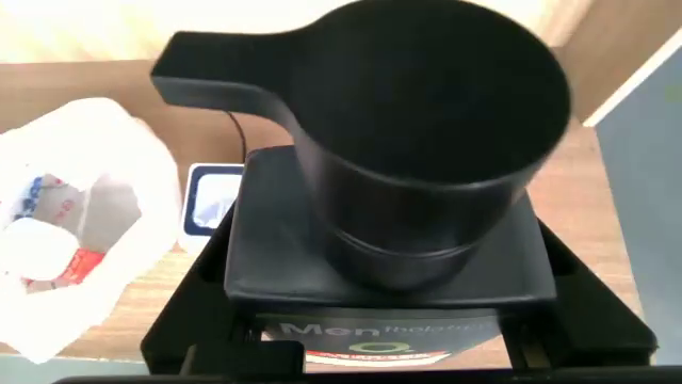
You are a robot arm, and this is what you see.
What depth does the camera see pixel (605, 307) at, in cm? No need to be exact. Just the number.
7
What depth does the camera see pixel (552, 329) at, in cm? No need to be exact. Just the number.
7
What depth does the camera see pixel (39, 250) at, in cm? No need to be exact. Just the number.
39
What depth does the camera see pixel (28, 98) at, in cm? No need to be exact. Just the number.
60
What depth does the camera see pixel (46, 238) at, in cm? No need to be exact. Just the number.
40
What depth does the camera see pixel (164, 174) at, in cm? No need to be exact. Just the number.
45
